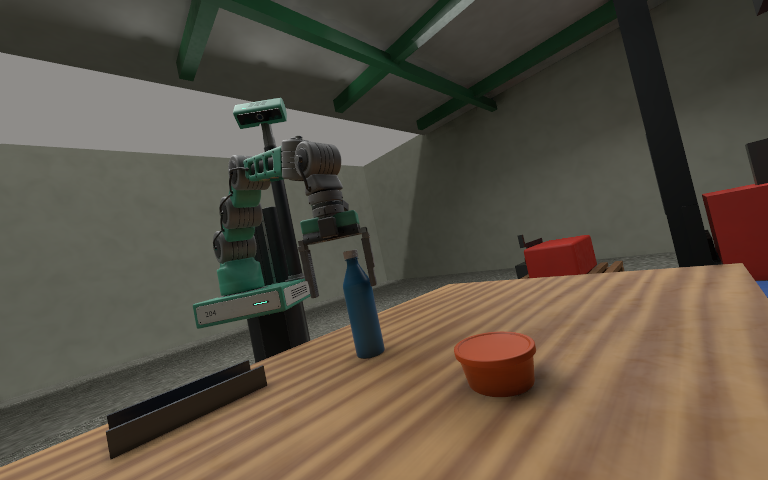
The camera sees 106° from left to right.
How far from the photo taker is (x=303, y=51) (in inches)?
165.66

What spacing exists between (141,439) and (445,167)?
8308 mm

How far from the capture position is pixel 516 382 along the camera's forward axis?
0.351 metres

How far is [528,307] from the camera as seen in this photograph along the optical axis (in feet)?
2.304

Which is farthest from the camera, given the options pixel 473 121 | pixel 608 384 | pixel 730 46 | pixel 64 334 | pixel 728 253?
pixel 473 121

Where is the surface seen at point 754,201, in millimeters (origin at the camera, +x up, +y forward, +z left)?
(276, 2100, -2660)

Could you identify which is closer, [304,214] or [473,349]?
[473,349]

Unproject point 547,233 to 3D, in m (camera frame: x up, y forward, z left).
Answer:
(0.144, 6.491, -3.628)

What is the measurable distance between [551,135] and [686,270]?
6.550 meters

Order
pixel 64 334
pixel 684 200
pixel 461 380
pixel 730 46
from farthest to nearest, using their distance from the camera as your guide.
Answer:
pixel 64 334
pixel 730 46
pixel 684 200
pixel 461 380

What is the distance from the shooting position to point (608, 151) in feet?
18.223

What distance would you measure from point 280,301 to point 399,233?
8838mm

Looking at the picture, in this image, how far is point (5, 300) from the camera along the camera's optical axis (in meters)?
4.748

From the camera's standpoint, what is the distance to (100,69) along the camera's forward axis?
377.3 cm

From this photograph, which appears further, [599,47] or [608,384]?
[599,47]

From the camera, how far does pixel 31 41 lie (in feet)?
10.523

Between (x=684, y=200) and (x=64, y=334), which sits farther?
(x=64, y=334)

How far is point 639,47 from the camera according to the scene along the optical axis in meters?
2.531

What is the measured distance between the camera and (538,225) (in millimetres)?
6603

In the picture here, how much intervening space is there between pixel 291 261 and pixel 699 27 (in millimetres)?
7163

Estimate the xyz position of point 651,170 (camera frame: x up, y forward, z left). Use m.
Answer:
(1.227, 5.162, -4.721)

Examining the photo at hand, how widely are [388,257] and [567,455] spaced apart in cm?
998.3

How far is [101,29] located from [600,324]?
200.33 inches
